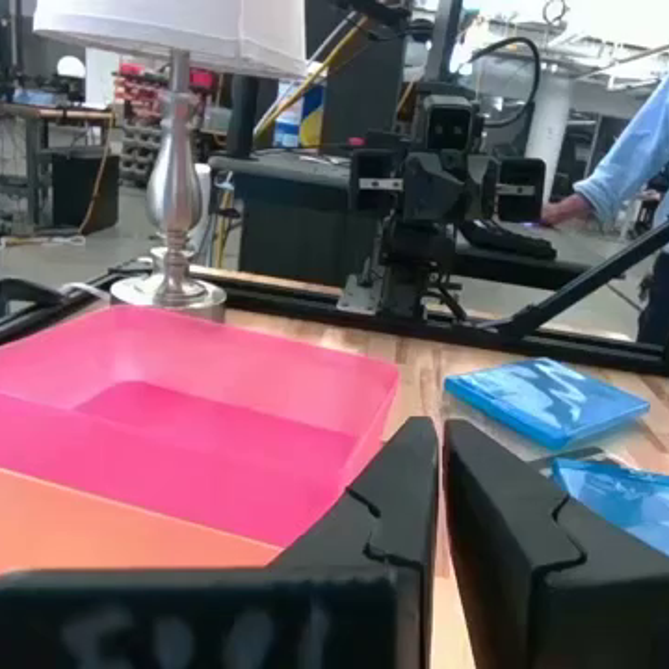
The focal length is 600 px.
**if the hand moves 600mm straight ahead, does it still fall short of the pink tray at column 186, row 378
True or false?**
false

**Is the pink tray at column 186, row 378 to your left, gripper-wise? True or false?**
true

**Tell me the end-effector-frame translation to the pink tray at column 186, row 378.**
167mm to the left, 130mm down, 330mm forward

